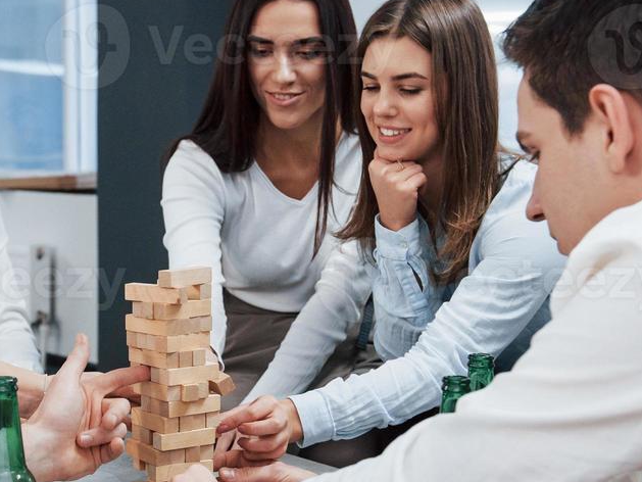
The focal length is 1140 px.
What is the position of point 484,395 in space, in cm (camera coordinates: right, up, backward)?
(16, -15, -116)

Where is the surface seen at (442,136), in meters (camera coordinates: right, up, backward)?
(0.25, 0.22, -2.49)

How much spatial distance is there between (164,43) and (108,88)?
35 centimetres

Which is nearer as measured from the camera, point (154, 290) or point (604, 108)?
point (604, 108)

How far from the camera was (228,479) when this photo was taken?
174 cm

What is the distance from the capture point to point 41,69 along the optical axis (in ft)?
27.2

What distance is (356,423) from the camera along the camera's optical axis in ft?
7.19

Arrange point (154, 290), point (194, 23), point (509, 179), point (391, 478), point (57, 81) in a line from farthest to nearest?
1. point (57, 81)
2. point (194, 23)
3. point (509, 179)
4. point (154, 290)
5. point (391, 478)

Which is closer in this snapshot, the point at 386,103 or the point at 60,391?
the point at 60,391

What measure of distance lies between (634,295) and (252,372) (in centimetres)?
193

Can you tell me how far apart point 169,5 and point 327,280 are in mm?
1945

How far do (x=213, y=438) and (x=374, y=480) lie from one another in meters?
0.51

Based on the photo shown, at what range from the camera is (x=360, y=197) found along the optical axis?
106 inches

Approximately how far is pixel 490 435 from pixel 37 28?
7694mm

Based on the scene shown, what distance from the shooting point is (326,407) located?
83.7 inches

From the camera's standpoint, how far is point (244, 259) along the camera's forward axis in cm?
301

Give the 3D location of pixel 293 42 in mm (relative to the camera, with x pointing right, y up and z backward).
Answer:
(-73, 499, -2929)

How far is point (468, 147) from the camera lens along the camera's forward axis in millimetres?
2454

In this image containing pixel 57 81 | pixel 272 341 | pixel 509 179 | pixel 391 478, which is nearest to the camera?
pixel 391 478

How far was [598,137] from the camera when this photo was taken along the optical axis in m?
1.32

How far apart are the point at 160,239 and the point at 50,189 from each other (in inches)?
44.7

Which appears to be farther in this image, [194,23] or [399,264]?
[194,23]

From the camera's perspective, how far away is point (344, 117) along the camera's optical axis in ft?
9.91
